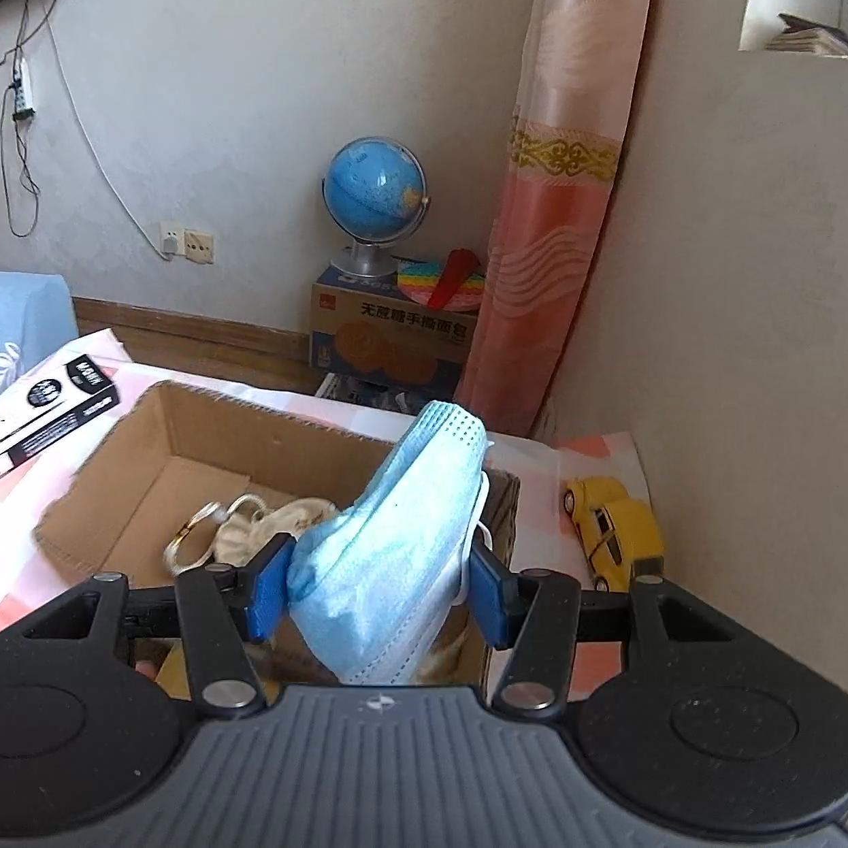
Input: If the light blue face mask and the yellow toy car got mixed up and traded places, where would the yellow toy car sit relative to the light blue face mask afterward, right or left?
A) right
B) left
Output: B
Input: Counting sideways only, which of the light blue face mask or the yellow toy car sits farther from the right side of the frame?
A) the light blue face mask
B) the yellow toy car
Output: A
Input: Suppose the planner mirrors the frame horizontally. Which side, right or left, holds the open cardboard box at (235, 426)?
A) right
B) left
Output: A
